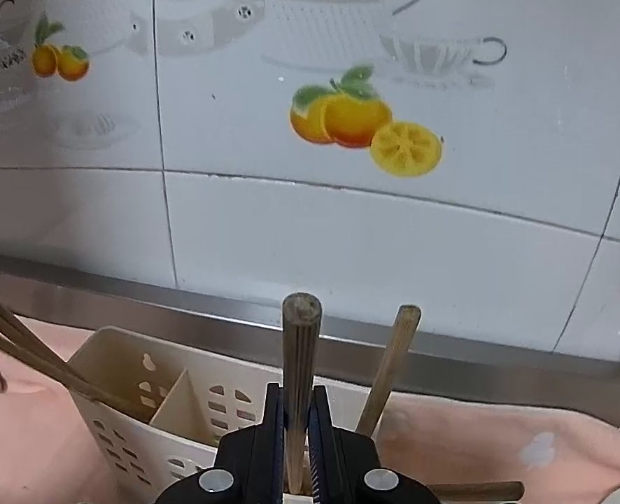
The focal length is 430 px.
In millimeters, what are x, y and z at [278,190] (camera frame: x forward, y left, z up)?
(306, 22, 44)

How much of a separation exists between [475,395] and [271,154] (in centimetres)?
24.9

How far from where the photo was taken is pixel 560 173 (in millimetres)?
251

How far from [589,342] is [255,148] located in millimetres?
312

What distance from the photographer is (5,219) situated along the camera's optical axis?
38.0cm

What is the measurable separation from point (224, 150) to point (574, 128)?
0.24 meters

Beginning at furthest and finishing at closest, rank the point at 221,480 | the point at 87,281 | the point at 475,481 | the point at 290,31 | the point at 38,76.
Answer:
the point at 87,281
the point at 475,481
the point at 38,76
the point at 290,31
the point at 221,480

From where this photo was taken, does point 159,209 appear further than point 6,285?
No

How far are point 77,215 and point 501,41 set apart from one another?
0.37m

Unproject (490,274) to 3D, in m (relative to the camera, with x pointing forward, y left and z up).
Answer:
(0.299, -0.133, -0.014)

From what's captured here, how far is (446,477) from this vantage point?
1.087ft

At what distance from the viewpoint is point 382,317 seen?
1.111 feet

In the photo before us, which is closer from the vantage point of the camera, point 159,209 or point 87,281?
point 159,209

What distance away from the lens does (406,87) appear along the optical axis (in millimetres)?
251

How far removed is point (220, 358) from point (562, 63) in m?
0.29

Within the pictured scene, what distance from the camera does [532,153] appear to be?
0.25 metres

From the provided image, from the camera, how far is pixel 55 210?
358mm

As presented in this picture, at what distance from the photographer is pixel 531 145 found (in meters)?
0.25

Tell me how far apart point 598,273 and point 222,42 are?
0.32 meters

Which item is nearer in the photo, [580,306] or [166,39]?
[166,39]

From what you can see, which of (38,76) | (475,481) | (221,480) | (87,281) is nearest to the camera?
(221,480)

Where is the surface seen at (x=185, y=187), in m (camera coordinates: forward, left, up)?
(0.319, 0.095, 0.051)

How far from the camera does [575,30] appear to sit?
8.03 inches
